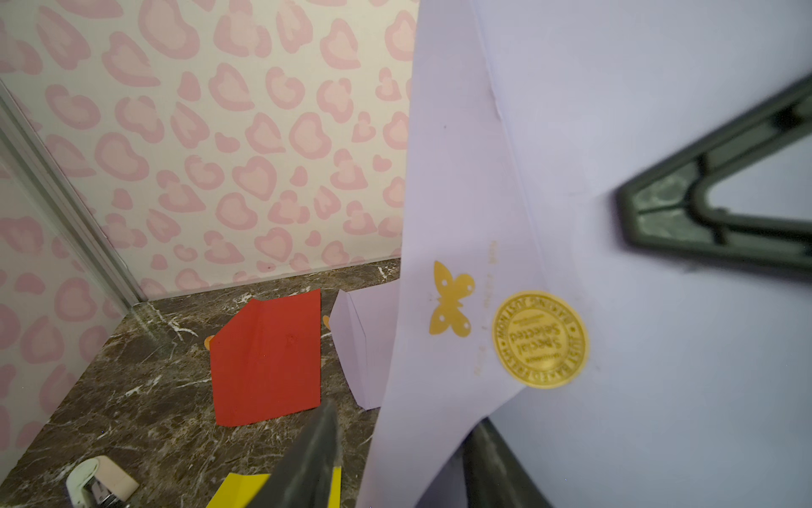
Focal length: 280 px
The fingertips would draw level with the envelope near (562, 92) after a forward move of 2.8 cm.
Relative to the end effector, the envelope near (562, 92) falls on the right.
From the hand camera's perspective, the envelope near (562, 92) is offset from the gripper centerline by 9.0 cm up.
